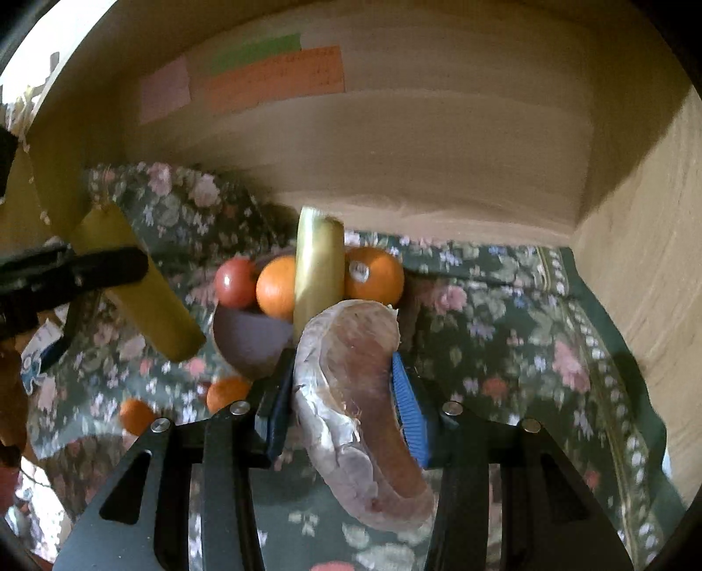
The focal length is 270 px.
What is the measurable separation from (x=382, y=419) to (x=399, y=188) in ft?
0.960

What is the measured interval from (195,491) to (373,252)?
9.25 inches

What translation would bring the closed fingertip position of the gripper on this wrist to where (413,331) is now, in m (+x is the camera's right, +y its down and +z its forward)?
(0.059, -0.001, 0.100)

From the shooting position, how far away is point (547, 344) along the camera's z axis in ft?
0.658

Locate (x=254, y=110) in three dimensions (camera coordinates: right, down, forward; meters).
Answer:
(-0.119, -0.241, 0.288)

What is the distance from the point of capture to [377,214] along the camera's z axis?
350mm

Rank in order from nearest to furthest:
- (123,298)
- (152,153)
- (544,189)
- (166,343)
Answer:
(123,298) → (166,343) → (544,189) → (152,153)

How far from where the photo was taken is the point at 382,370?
0.110 m

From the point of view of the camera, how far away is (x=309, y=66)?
237mm

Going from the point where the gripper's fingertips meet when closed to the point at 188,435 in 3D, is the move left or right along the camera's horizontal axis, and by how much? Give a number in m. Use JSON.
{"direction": "left", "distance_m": 0.049}

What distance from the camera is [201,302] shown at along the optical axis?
0.950 feet

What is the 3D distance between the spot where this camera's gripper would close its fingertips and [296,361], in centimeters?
3.4

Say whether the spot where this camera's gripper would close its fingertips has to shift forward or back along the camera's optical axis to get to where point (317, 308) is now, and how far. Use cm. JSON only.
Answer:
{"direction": "forward", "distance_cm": 6.7}

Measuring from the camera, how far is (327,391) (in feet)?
0.293

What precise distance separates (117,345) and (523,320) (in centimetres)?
44.9

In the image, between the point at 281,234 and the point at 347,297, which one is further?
the point at 281,234

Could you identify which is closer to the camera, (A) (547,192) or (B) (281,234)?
(A) (547,192)

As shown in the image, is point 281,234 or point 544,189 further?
point 281,234

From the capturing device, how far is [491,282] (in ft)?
0.896

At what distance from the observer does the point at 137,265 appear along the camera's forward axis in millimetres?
103

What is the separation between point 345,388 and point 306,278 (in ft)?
0.384

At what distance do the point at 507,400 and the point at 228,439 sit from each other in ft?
0.646

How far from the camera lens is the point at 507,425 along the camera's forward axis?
0.067m

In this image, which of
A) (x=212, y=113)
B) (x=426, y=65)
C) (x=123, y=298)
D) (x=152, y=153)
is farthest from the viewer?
(x=152, y=153)

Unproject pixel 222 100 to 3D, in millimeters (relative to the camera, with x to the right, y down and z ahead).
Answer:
(-170, -267, 283)

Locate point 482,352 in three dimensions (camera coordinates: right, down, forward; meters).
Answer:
(0.120, 0.053, 0.208)

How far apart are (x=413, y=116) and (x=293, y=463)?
13.67 inches
